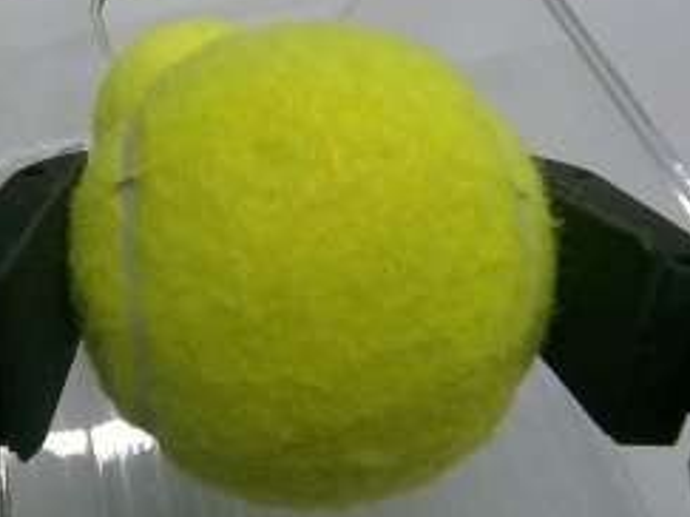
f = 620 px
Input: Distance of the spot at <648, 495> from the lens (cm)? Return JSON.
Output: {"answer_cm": 19.2}
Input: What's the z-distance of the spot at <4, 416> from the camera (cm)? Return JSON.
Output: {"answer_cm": 7.2}
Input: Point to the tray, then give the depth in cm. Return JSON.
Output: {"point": [566, 66], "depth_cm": 26.3}
